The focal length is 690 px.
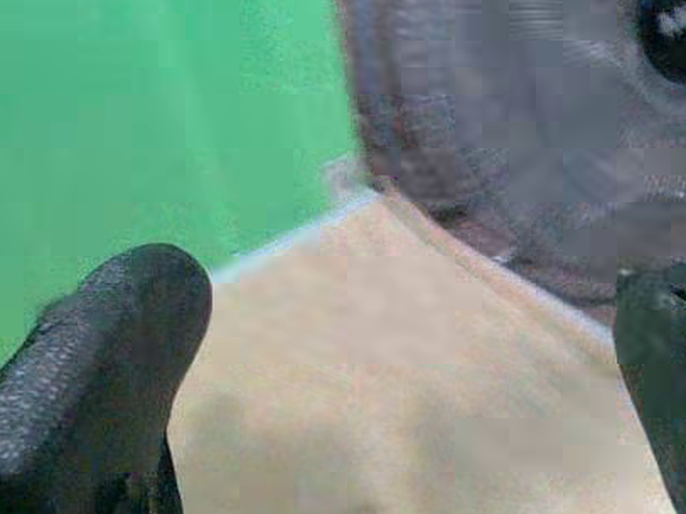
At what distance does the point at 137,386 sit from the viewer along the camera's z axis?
7.7 cm

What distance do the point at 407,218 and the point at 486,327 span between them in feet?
0.300

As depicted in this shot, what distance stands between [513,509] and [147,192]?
0.703 feet

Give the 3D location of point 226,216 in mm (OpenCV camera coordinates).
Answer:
(-61, -21, 362)

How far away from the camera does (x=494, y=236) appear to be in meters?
0.553

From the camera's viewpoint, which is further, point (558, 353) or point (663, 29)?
point (663, 29)

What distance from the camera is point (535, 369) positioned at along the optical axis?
0.928 feet

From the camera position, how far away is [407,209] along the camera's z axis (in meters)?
0.381

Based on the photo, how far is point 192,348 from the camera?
98mm

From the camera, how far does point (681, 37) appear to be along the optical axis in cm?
45.7

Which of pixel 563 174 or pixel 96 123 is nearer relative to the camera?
pixel 96 123

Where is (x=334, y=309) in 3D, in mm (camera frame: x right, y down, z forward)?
(-4, 25, 328)

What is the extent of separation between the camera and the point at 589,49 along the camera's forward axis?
45.5 centimetres

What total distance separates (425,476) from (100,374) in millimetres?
201

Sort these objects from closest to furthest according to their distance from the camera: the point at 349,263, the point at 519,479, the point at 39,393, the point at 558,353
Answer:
the point at 39,393 < the point at 519,479 < the point at 558,353 < the point at 349,263

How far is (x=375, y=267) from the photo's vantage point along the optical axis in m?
0.347

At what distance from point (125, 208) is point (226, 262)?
64 mm

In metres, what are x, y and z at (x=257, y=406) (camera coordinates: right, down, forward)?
(-0.035, 0.062, 0.288)

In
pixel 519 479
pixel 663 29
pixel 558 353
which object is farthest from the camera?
pixel 663 29

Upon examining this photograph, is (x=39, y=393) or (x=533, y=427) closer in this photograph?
(x=39, y=393)

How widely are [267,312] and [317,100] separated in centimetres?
11.3

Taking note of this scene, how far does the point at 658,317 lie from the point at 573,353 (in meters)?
0.210

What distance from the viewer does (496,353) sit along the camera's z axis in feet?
0.959
